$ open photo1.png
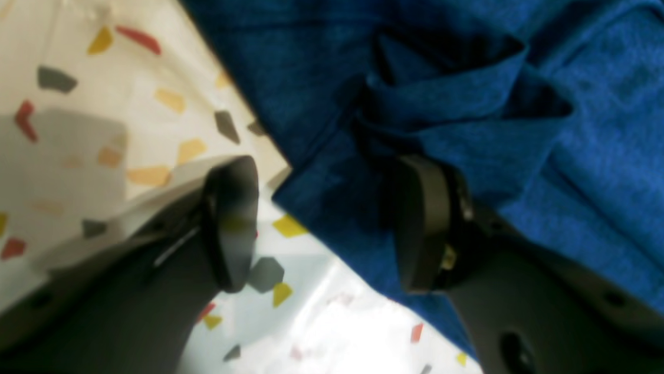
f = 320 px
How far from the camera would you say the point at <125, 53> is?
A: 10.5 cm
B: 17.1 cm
A: 10.5 cm
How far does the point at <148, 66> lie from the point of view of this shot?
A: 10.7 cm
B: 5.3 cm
A: 10.7 cm
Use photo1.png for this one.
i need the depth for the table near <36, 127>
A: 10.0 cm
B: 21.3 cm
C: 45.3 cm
A: 10.0 cm
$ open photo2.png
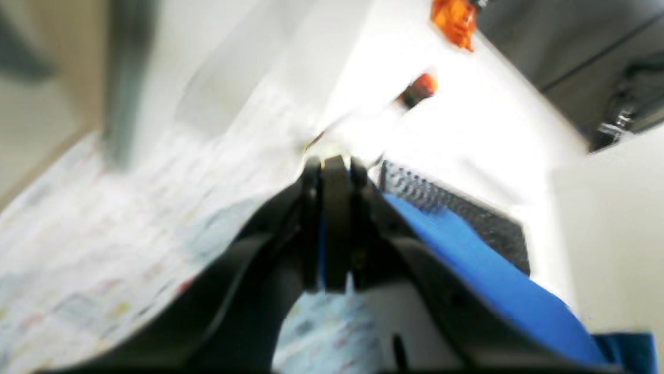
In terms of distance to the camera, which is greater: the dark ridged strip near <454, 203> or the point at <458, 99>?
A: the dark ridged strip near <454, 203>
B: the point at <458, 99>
B: the point at <458, 99>
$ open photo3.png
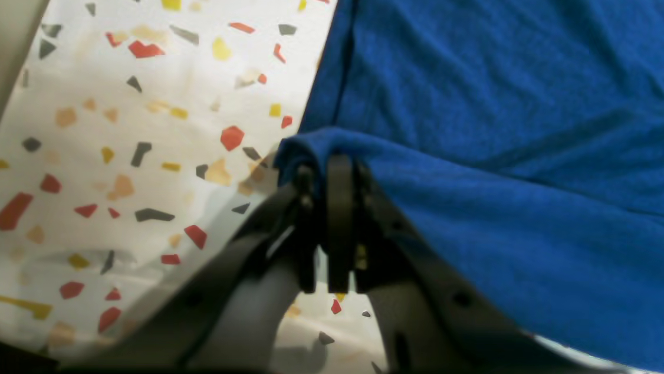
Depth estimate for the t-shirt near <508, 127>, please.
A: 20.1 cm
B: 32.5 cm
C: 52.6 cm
A: 20.1 cm
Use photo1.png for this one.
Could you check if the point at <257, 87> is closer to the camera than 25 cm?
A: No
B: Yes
B: Yes
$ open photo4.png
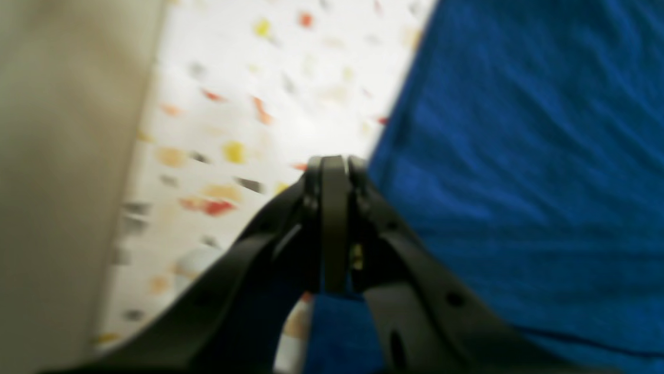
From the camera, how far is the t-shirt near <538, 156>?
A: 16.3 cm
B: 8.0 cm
A: 16.3 cm
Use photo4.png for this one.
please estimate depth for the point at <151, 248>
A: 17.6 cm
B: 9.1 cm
A: 17.6 cm
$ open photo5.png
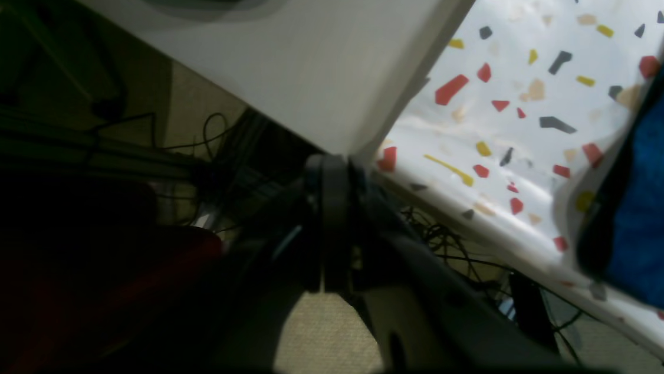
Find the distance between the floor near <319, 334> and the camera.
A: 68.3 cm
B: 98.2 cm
B: 98.2 cm
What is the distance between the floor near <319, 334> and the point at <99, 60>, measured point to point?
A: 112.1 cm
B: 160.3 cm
A: 112.1 cm
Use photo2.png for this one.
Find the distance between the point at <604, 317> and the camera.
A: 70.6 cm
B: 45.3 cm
A: 70.6 cm
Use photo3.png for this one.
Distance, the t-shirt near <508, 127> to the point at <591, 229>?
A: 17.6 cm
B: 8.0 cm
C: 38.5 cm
B: 8.0 cm
